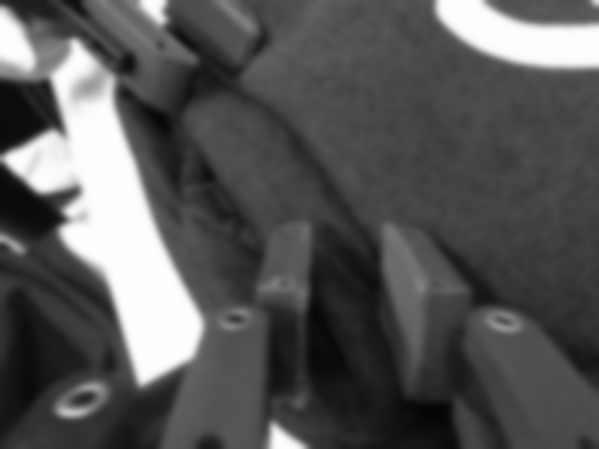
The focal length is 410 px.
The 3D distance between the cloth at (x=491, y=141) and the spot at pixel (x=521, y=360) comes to seven centimetres.
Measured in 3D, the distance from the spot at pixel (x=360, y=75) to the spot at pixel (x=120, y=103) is eleven centimetres.
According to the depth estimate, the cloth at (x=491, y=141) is eleven centimetres from the camera.
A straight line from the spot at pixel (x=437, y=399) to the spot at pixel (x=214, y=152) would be twelve centimetres long.
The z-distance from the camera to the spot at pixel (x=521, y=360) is six centimetres.
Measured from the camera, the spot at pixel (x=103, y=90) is twenty-three centimetres away.
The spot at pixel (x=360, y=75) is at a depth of fourteen centimetres.
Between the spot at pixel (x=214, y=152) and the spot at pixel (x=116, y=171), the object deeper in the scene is the spot at pixel (x=116, y=171).
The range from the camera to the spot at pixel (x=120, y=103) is eighteen centimetres.
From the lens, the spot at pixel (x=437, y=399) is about eight centimetres away.
